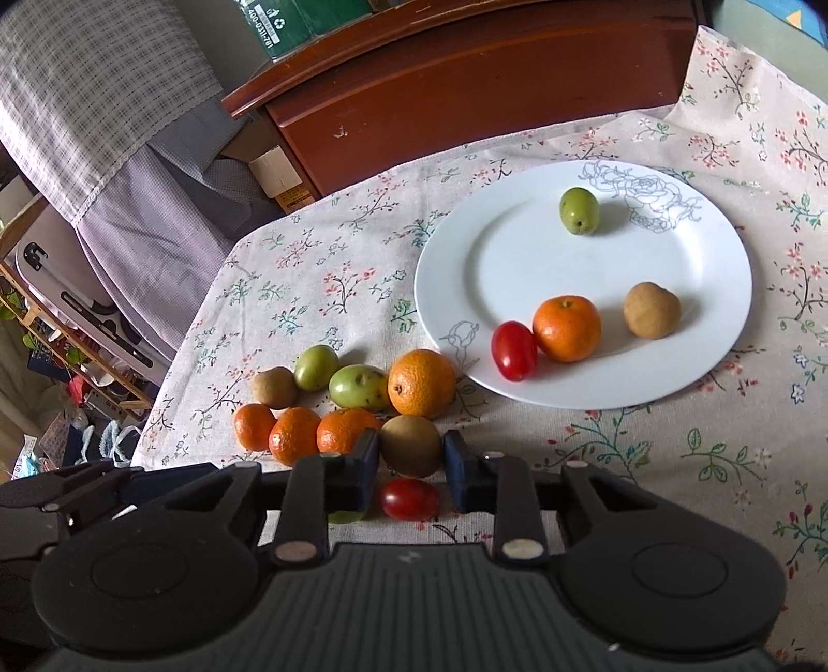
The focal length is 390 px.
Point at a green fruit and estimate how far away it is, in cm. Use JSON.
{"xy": [579, 210], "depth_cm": 20.2}
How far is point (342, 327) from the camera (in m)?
0.264
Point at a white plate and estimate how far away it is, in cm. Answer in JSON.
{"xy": [713, 362], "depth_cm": 13.0}
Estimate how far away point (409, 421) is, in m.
0.141
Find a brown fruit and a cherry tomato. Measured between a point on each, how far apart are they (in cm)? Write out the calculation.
Brown fruit: pixel (650, 308), depth ≈ 14.7 cm
Cherry tomato: pixel (513, 350), depth ≈ 16.2 cm
Gap across the image ≈ 6.6 cm
Depth gap = 16.2 - 14.7 = 1.5 cm
Distance = sqrt(gap across the image^2 + depth gap^2) = sqrt(6.6^2 + 1.5^2) = 6.8 cm
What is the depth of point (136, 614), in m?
0.034
